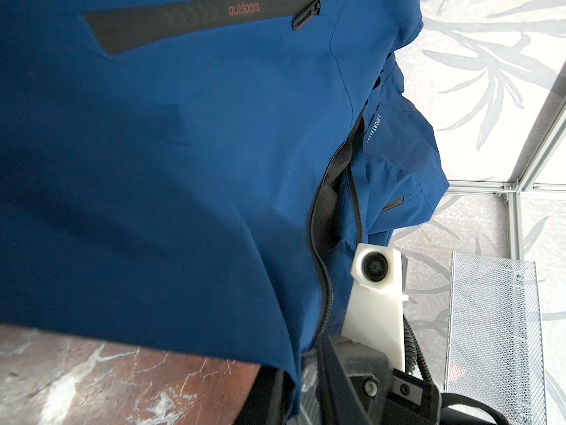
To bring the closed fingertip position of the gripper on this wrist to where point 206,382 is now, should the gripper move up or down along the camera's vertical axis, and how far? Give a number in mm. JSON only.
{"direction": "down", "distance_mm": 66}

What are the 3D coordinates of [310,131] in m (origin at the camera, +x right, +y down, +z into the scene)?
(0.026, -0.071, 0.222)

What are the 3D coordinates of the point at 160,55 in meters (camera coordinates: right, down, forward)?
(-0.059, -0.071, 0.121)

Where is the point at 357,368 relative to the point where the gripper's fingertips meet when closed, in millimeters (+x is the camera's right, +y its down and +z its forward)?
(34, 29, 34)

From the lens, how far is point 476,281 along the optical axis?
655mm

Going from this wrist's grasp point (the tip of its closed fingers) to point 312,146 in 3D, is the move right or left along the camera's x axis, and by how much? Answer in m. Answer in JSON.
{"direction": "right", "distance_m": 0.023}

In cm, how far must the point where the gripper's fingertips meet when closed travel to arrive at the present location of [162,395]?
11.3

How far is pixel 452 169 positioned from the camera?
0.759 meters

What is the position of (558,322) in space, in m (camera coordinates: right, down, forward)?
(0.714, 0.267, 0.557)

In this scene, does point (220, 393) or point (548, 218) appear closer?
point (220, 393)

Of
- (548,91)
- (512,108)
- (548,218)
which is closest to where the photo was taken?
(548,91)

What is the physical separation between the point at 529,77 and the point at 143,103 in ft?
2.388

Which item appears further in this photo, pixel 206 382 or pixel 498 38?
pixel 498 38

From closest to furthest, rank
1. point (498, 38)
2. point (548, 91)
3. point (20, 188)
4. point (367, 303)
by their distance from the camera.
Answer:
1. point (20, 188)
2. point (367, 303)
3. point (498, 38)
4. point (548, 91)

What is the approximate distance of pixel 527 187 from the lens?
0.673m

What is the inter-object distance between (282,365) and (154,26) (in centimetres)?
14.7

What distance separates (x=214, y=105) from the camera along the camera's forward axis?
0.148 metres

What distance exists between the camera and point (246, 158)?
0.557 ft

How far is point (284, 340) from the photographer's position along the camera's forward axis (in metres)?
0.088

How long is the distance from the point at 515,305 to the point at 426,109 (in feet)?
1.799

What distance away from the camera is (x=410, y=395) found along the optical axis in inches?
5.55

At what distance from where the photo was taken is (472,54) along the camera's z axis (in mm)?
474

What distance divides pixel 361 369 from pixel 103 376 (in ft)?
0.433

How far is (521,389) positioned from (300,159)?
767 millimetres

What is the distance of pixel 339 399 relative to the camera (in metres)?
0.061

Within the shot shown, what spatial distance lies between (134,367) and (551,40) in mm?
754

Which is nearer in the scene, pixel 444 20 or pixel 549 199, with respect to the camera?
pixel 444 20
